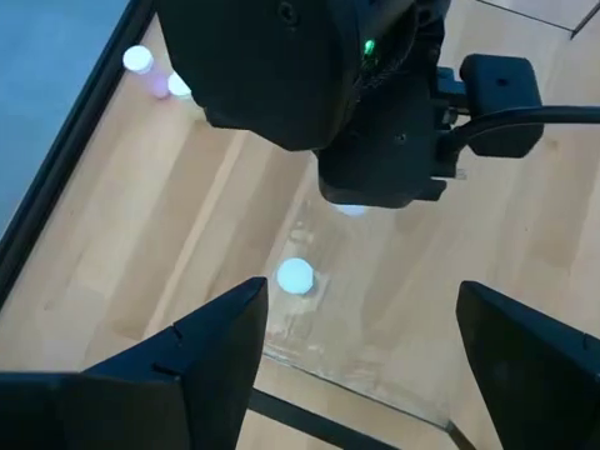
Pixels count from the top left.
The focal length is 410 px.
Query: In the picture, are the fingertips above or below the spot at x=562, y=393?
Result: above
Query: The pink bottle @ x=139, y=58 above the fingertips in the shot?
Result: yes
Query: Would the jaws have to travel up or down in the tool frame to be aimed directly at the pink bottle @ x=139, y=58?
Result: up
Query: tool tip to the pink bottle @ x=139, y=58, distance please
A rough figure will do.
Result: roughly 39 centimetres
